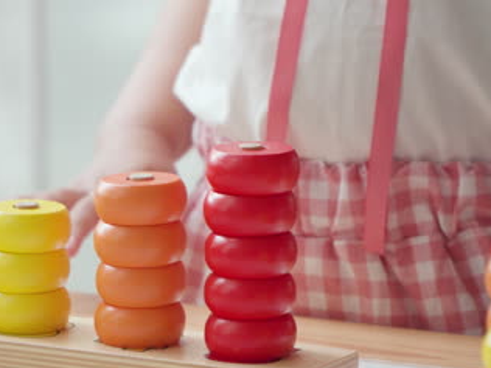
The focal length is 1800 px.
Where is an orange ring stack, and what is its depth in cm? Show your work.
Location: (140, 260)
Endpoints: (139, 348), (140, 173)
Size in the image = sqrt((140 - 139)**2 + (348 - 173)**2) = 175 px
Actual size ~ 7.7 cm
Depth = focal length * actual size / size in the image = 1800 * 7.7 / 175 = 79.2 cm
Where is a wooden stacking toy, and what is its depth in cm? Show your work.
Location: (250, 252)
Endpoints: (249, 362), (252, 143)
Size in the image = sqrt((252 - 249)**2 + (362 - 143)**2) = 219 px
Actual size ~ 9.4 cm
Depth = focal length * actual size / size in the image = 1800 * 9.4 / 219 = 77.3 cm
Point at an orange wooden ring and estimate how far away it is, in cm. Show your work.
Location: (140, 199)
Endpoints: (94, 199), (185, 196)
Size in the image = sqrt((185 - 94)**2 + (199 - 196)**2) = 91 px
Actual size ~ 4.0 cm
Depth = focal length * actual size / size in the image = 1800 * 4.0 / 91 = 79.1 cm
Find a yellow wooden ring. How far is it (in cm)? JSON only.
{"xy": [25, 270], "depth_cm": 81.2}
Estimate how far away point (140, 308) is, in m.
0.792
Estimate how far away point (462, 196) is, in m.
0.921
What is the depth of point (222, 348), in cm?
77.4
